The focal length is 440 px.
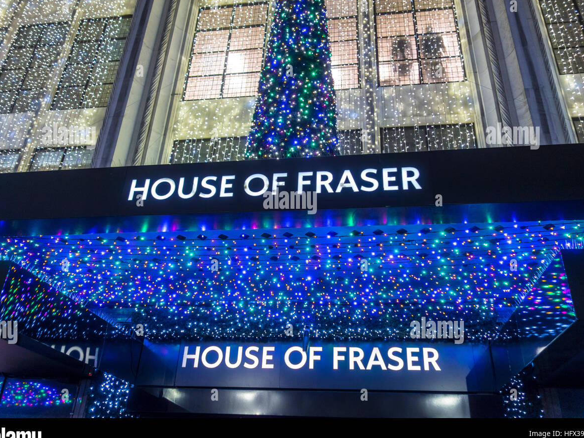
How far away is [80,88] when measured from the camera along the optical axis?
12.8 metres

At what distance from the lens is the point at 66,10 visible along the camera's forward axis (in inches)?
573

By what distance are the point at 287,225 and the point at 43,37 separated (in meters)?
13.7

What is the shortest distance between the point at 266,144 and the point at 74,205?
3.00 m

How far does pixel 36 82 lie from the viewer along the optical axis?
1323cm

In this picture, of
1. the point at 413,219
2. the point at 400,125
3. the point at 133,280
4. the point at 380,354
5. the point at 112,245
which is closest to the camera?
the point at 413,219

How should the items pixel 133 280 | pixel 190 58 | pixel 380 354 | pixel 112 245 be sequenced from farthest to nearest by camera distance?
1. pixel 190 58
2. pixel 380 354
3. pixel 133 280
4. pixel 112 245

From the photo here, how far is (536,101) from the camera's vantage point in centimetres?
1007

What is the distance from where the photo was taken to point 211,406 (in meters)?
8.02

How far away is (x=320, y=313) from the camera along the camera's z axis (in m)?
7.08

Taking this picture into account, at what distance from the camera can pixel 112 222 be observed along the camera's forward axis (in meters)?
4.81

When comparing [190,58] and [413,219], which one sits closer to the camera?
[413,219]

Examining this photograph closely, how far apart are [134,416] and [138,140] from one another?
21.9ft

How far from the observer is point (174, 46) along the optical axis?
516 inches

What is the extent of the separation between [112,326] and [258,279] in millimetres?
2786

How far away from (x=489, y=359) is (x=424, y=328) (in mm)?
1233

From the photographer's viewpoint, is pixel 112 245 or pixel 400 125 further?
pixel 400 125

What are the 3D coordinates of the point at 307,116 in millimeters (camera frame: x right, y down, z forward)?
(238, -1608, 7029)

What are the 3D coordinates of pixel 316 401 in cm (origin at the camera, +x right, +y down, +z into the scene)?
(43, 321, 779)

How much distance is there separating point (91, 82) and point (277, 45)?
738cm

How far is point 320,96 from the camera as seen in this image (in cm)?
737

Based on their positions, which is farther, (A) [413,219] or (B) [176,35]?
(B) [176,35]

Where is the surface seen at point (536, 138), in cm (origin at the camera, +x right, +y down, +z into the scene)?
(524, -173, 958)
